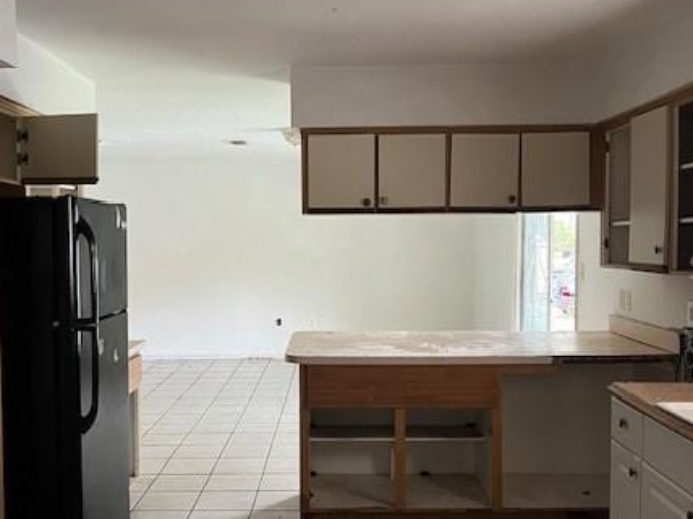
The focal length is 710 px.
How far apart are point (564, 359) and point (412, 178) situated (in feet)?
4.10

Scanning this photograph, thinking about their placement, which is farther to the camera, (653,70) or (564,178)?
(564,178)

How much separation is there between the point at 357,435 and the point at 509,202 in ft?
4.93

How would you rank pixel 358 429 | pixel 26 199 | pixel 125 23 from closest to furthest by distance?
pixel 26 199
pixel 125 23
pixel 358 429

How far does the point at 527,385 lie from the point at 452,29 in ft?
6.19

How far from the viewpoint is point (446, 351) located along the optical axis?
3537 millimetres

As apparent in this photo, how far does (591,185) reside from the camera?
393cm

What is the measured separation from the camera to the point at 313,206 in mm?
3898

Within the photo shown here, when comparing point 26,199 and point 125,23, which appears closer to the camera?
point 26,199

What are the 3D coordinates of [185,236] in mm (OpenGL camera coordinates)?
(-1933, 271, -8477)

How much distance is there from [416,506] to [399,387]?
61 centimetres

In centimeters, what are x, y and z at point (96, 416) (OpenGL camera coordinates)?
(-96, -60, -269)

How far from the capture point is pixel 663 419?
2.28 m

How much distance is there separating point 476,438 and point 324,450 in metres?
0.83

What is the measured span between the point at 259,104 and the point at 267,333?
415 cm

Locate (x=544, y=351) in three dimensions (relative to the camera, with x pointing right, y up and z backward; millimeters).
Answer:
(958, -447, -3471)

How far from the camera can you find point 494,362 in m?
3.41

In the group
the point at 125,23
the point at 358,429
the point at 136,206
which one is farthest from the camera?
the point at 136,206

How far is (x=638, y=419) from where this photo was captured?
8.17 feet

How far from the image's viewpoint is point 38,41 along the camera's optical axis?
3.32 meters

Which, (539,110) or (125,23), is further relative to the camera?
(539,110)

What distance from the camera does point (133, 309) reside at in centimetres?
857

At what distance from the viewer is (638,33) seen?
10.9 feet
